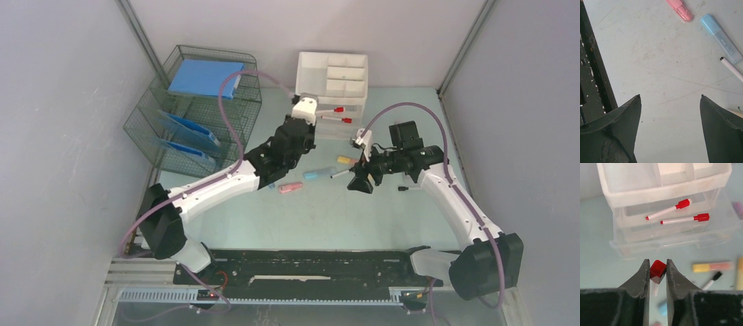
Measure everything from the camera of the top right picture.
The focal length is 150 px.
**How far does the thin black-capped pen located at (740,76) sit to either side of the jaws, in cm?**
right by 14.0 cm

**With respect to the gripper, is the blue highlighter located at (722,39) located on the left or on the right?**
right

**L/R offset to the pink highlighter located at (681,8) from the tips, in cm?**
right by 2.3 cm

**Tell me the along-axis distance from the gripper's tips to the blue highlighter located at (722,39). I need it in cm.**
17.1 cm

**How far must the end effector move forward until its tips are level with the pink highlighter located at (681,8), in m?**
0.239 m

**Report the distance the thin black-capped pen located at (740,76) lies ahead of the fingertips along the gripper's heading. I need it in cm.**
11.1 cm

